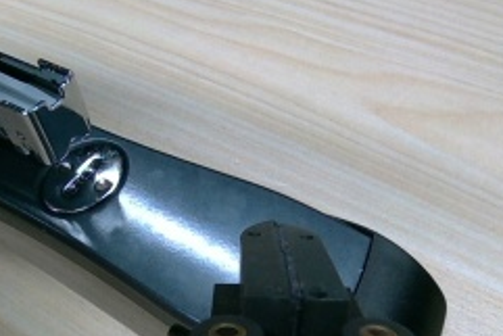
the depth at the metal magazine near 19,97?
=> 11.8 centimetres from the camera.
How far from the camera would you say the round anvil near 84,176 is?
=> That's 13.1 centimetres.
